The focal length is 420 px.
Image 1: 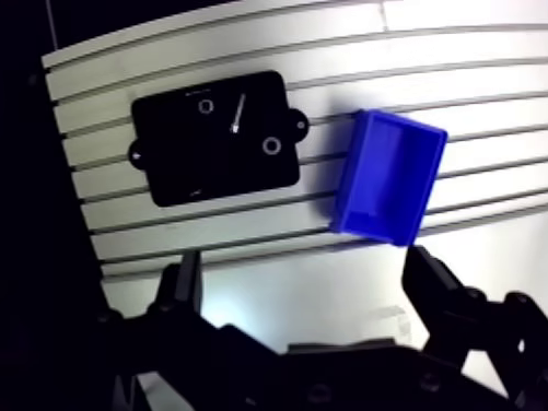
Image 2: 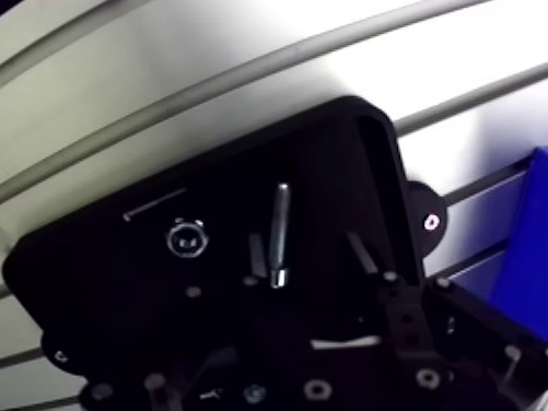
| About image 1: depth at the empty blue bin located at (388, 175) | 56 cm |
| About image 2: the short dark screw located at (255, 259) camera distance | 15 cm |
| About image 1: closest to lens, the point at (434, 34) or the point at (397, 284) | the point at (434, 34) |
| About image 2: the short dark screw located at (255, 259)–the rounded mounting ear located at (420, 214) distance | 10 cm |
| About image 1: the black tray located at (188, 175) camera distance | 55 cm |
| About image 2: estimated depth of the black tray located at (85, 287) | 19 cm |
